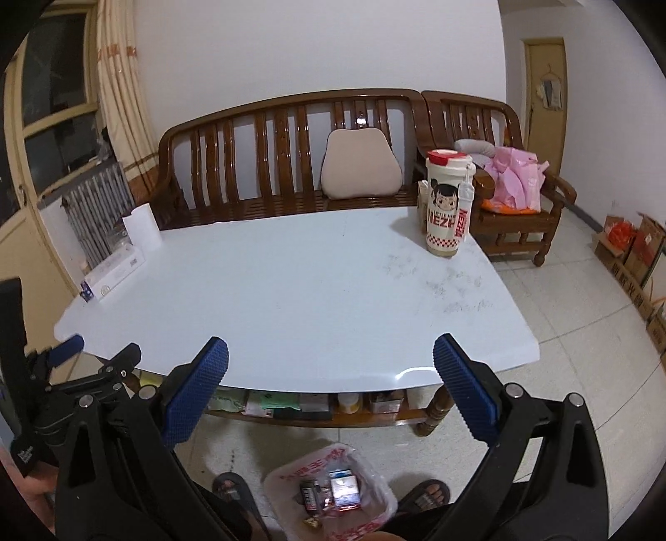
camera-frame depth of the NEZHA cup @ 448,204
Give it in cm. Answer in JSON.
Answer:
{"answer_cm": 39.0}
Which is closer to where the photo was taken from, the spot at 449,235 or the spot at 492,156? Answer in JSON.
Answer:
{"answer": "spot at 449,235"}
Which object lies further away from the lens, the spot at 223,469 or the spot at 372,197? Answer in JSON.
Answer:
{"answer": "spot at 372,197"}
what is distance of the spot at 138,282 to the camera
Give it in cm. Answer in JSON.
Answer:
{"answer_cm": 49.4}
